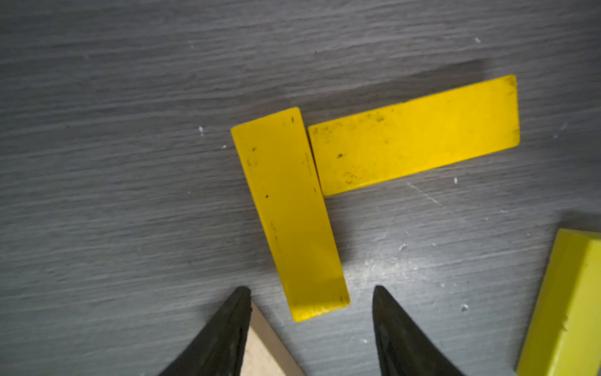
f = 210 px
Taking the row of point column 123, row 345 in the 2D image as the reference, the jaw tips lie above it.
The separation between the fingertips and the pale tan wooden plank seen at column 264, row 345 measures 1.2 inches.
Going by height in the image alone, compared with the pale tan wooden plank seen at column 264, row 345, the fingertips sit higher.
